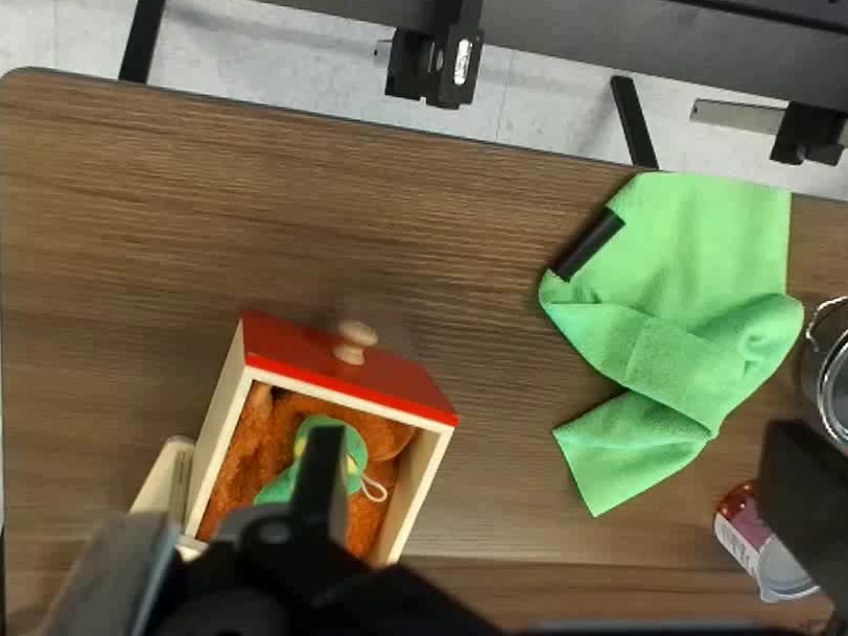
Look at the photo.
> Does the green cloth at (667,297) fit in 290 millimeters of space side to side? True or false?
True.
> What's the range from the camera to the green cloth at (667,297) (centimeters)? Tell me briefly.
Measured from the camera, the green cloth at (667,297) is 48.8 centimeters away.
